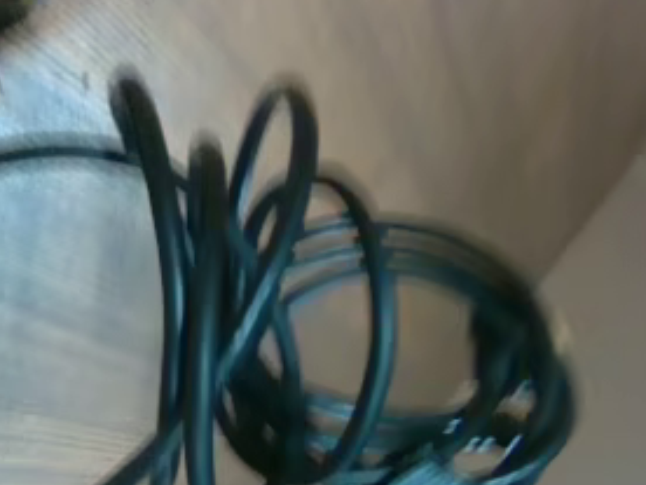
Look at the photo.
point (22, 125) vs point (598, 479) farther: point (598, 479)
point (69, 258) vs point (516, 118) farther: point (516, 118)
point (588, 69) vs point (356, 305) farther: point (588, 69)
